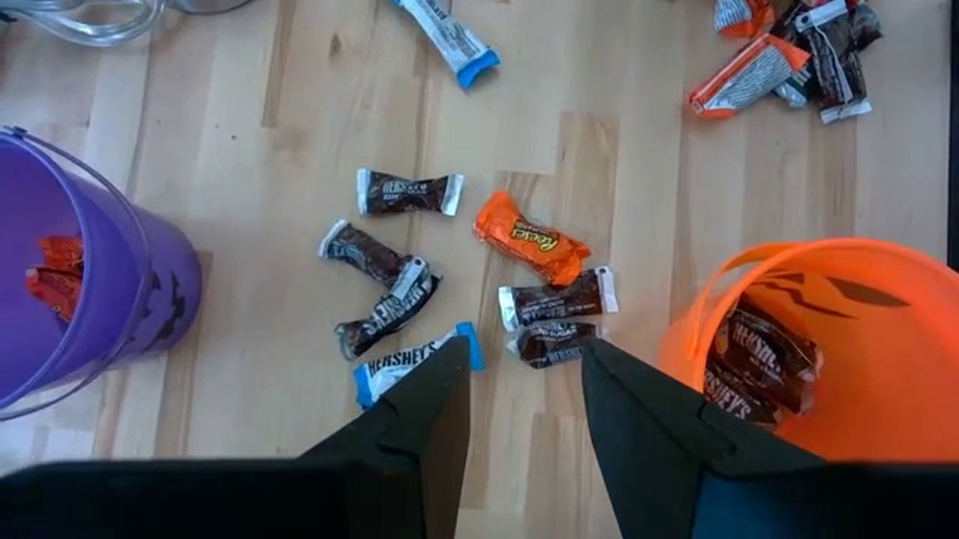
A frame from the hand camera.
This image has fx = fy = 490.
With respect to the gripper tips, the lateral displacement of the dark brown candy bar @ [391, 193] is 7.4 cm to the left.
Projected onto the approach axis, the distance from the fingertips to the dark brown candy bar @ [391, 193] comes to 23.5 cm.
